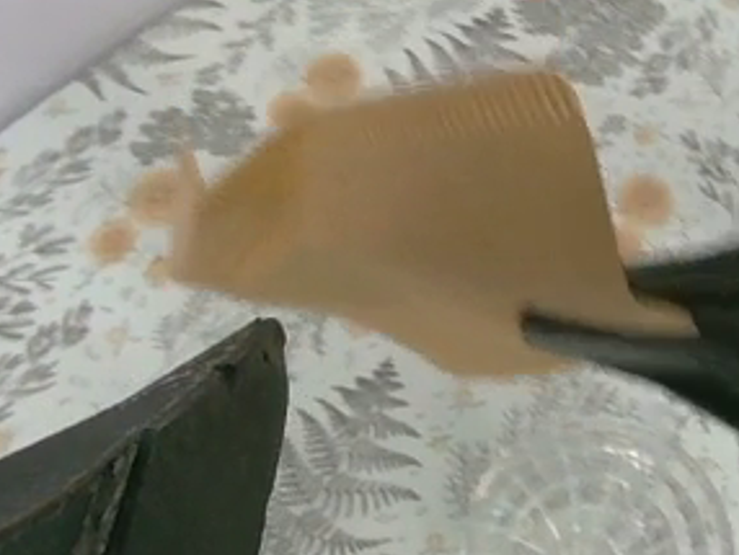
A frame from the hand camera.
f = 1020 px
Q1. Which is nearer to us in this shot, the surface at (590, 313) or the surface at (559, 522)? Answer in a sentence.
A1. Looking at the surface at (590, 313) and the surface at (559, 522), the camera sits closer to the surface at (590, 313).

Q2. How far does the camera sit from the surface at (293, 460) in cm? Tell me briefly.
A2. The surface at (293, 460) sits 62.5 cm from the camera.

Q3. I'd like to know which is nearer the camera: the surface at (262, 373) or the surface at (350, 50). Answer in a sentence.
A3. Comparing the surface at (262, 373) with the surface at (350, 50), the nearer to the camera is the surface at (262, 373).

Q4. Guess how far the surface at (580, 241) is from the lens. Measure in cm. Answer in a sentence.
A4. Relative to the camera, the surface at (580, 241) sits at a depth of 14.3 cm.

